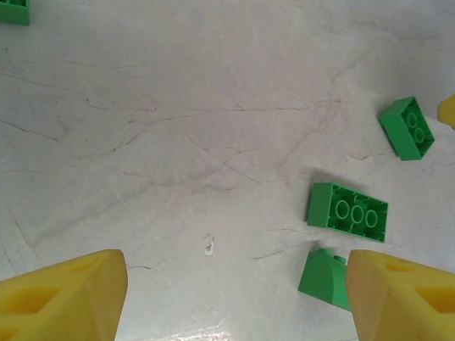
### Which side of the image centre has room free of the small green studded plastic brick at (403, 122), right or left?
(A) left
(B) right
(A)

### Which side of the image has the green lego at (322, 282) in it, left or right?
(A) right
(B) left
(A)

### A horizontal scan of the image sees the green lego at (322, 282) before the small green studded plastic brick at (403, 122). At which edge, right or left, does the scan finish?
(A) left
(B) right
(B)

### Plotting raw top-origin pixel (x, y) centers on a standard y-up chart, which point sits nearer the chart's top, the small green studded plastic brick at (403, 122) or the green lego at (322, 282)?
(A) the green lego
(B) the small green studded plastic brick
(A)

